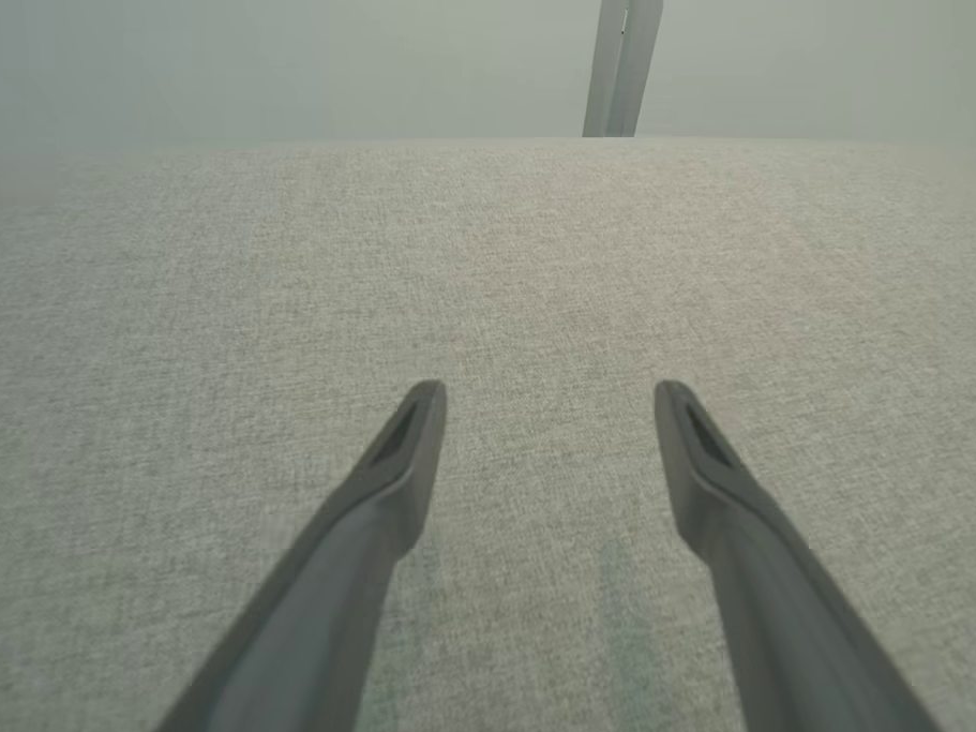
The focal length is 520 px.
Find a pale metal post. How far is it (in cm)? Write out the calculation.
Pixel: (622, 65)
Edges: (591, 63), (649, 72)
Apparent span = √((649 − 591)² + (72 − 63)²) = 59 px
True span ≈ 7.2 cm
Distance from the camera = focal length × true span ÷ apparent span = 520 × 7.2 ÷ 59 = 63.5 cm
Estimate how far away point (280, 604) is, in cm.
6.1
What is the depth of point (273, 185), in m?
0.248
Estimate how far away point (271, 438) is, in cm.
14.3
